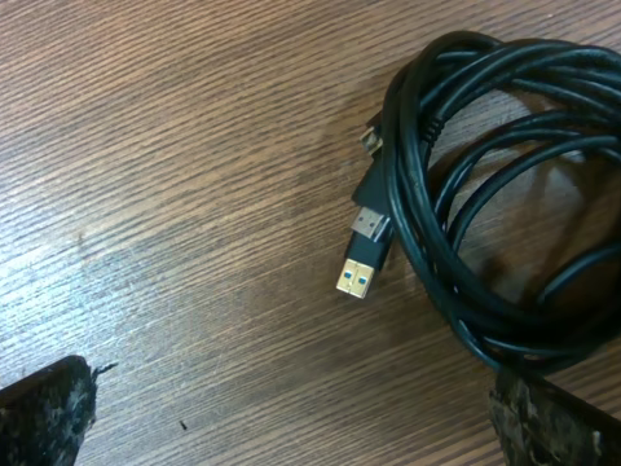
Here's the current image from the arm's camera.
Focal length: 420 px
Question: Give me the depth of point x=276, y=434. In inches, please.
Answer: ~6.6 in.

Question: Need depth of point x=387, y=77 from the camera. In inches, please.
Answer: ~6.8 in.

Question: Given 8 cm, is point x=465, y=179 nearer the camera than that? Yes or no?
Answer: No.

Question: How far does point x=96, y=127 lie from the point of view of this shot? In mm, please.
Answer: ~165 mm.

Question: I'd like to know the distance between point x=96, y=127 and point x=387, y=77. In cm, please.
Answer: ~12.0 cm.

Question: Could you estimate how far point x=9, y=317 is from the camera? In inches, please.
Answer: ~6.4 in.

